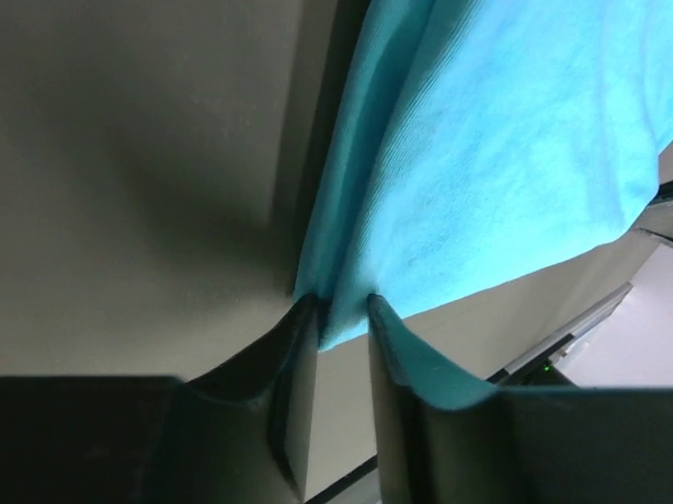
Checking: how far is point (532, 95) from my camera right now?
Answer:
12.8cm
dist point (186, 16) to point (396, 151)?
Answer:
5.4cm
Okay, point (561, 239) versus point (396, 151): which one's closer to the camera?
Answer:
point (396, 151)
What's the camera depth reading for point (16, 96)?
Answer:
7.4cm
If you measured from the camera, would point (186, 16) or point (319, 387) be closer?
Answer:
point (186, 16)
